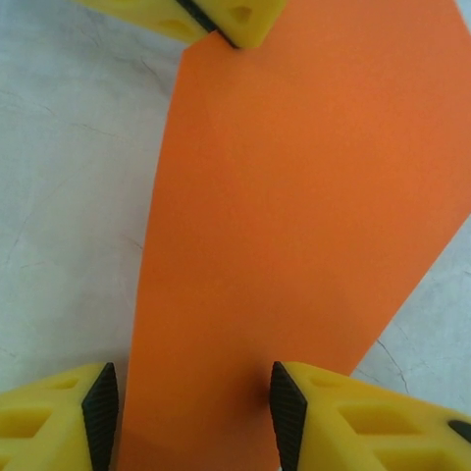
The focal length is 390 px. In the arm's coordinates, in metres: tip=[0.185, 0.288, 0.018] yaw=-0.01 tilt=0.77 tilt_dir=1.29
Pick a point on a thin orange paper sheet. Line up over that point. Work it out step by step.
Thin orange paper sheet: at (333, 151)
Going straight down, the gripper lands at: (191, 381)
Offset right in the picture ≈ 0.040 m
Offset up in the picture ≈ 0.061 m
Picture right, in the arm's axes = (cos(yaw), sin(yaw)) = (cos(-0.01), sin(-0.01)) = (1.000, -0.010)
Picture up, in the arm's axes = (-sin(yaw), cos(yaw)) = (0.010, 1.000)
Move = offset right · picture right + offset up · picture up = 0.040 · (1.000, -0.010) + 0.061 · (0.010, 1.000) = (0.041, 0.061) m
New position = tip + move = (0.185, 0.288) + (0.041, 0.061) = (0.226, 0.349) m
Length of the move = √(0.041² + 0.061²) = 0.073 m
Lined up already (within 0.02 m)? 0.073 ≥ 0.02, so no
